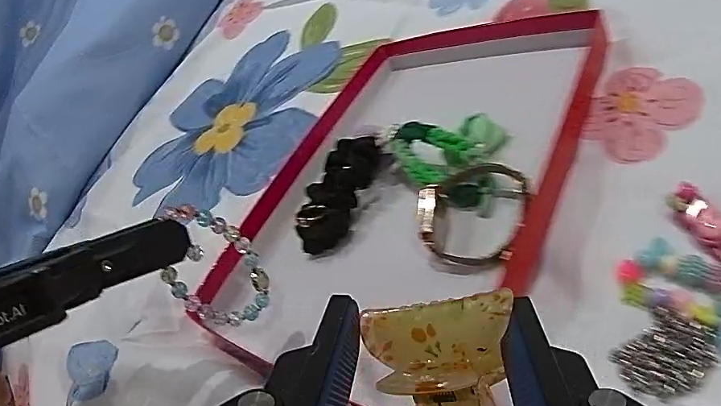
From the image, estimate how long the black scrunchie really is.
86 millimeters
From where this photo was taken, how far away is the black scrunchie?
316 millimeters
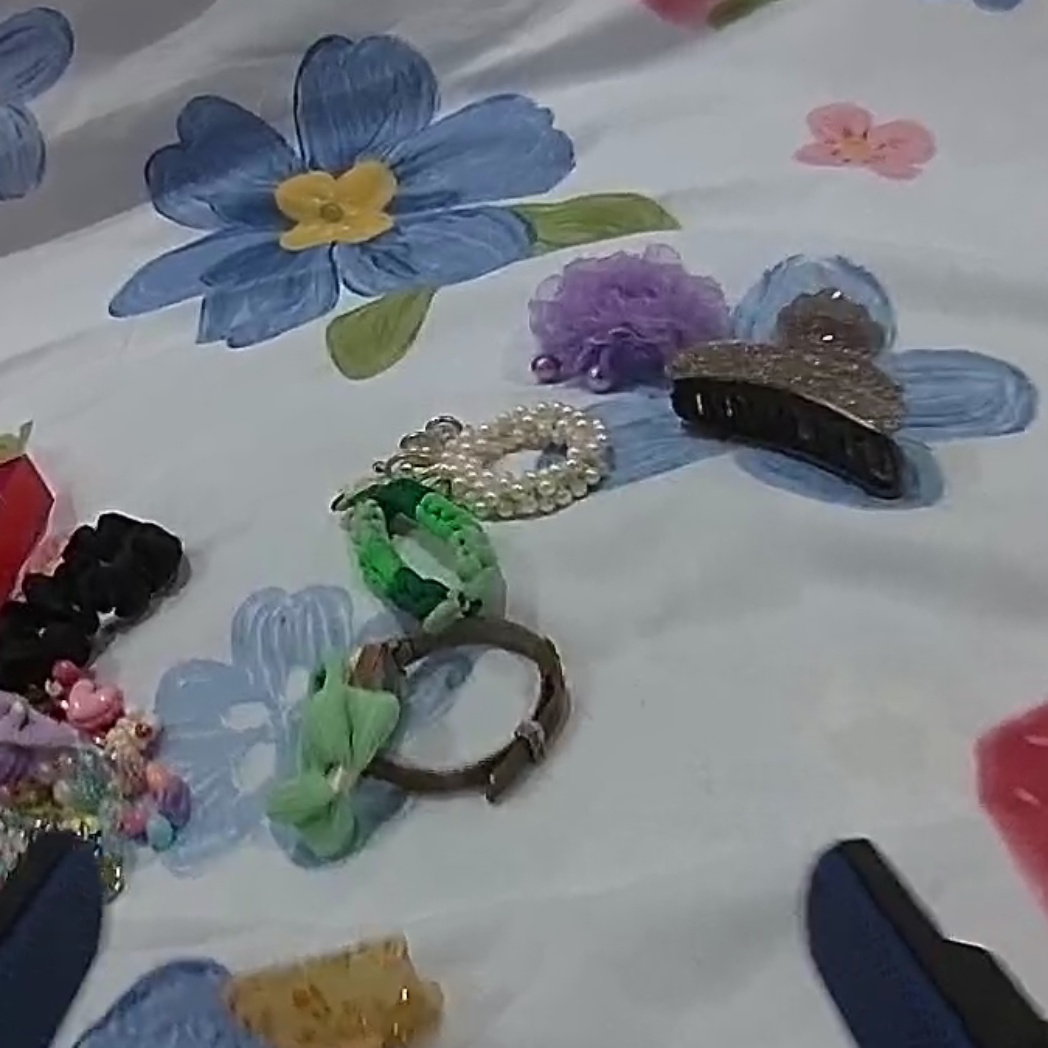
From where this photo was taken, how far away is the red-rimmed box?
400 millimeters
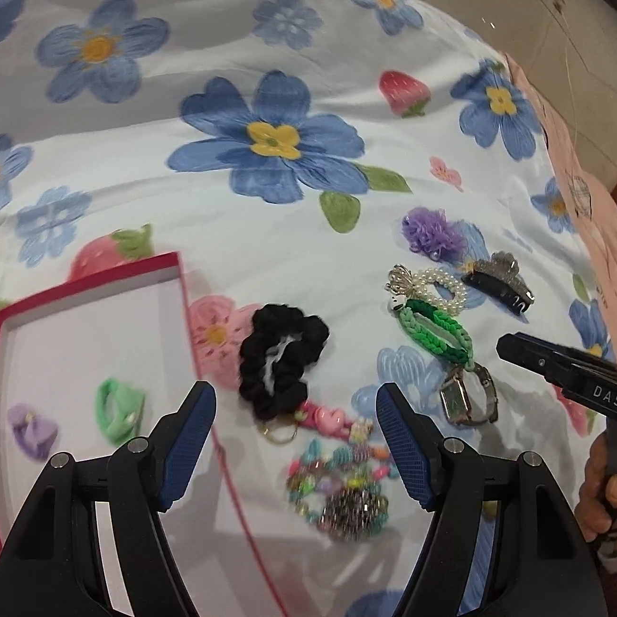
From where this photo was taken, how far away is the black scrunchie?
207 millimeters
